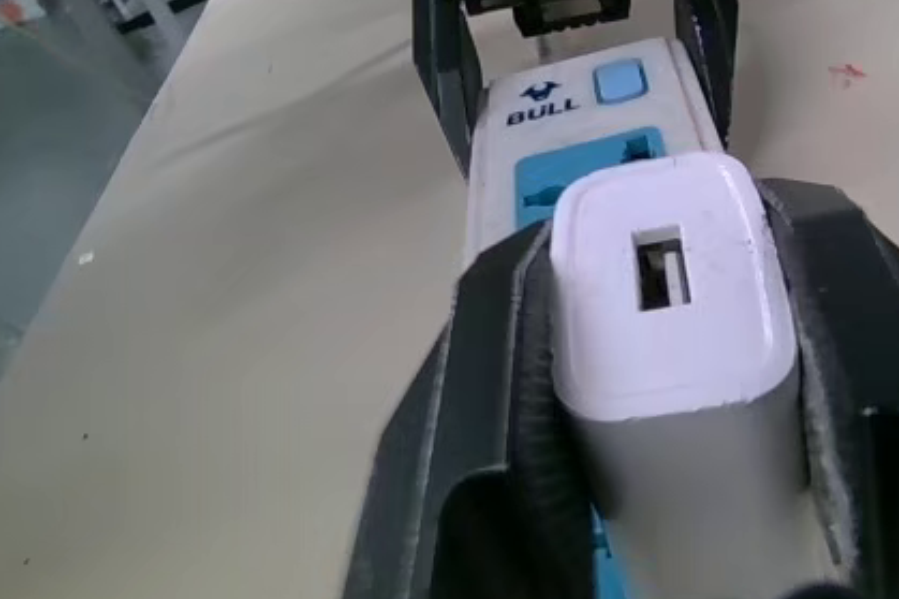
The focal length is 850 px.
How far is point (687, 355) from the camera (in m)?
0.08
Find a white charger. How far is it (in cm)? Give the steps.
Pixel: (676, 348)
Edges: (565, 406), (797, 376)
Apparent size = √((797 - 565)² + (406 - 376)²) = 234 px
Real size ≈ 2.0 cm
Distance from the camera = focal length · real size / apparent size = 850 · 2.0 / 234 = 7.3 cm
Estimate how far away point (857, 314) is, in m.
0.07
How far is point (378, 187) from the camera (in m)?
0.28
